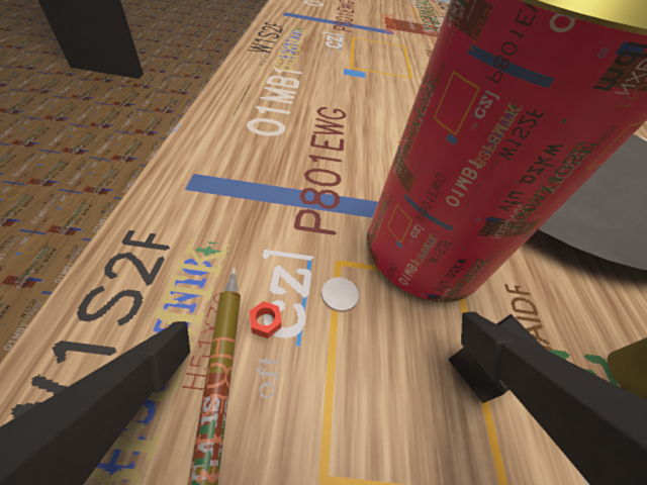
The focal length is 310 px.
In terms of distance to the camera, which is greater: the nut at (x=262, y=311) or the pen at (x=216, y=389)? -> The nut
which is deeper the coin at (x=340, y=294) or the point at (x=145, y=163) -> The point at (x=145, y=163)
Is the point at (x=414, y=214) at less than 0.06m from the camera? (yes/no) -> No
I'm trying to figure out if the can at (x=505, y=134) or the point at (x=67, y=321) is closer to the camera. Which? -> The can at (x=505, y=134)
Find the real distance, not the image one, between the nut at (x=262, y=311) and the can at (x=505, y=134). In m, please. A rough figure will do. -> 0.11m
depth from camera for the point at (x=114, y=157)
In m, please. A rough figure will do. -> 1.43m
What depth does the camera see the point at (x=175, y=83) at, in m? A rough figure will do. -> 1.92m
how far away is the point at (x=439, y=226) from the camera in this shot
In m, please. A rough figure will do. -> 0.12m
